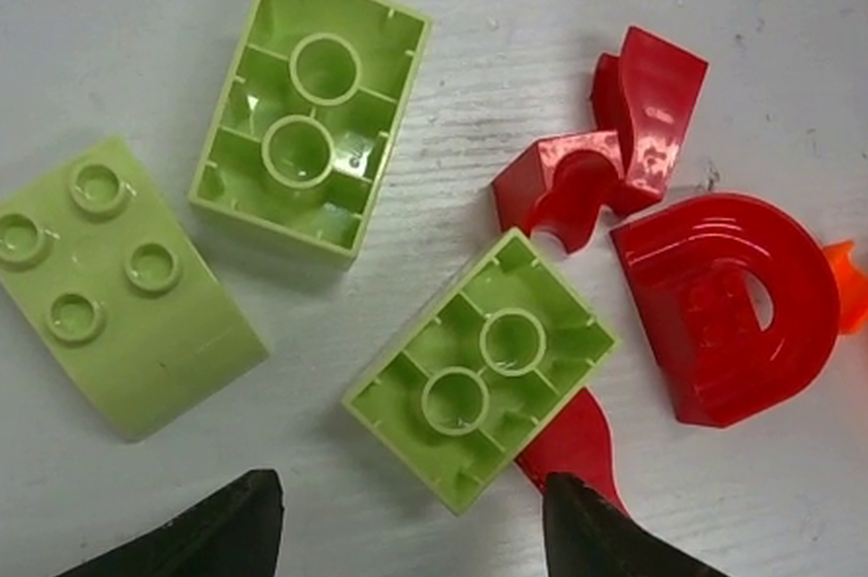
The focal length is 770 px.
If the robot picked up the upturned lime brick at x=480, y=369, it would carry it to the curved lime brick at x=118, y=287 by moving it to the left in the frame.
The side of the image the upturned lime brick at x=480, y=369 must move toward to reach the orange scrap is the right.
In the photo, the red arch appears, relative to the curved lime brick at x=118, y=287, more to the right.
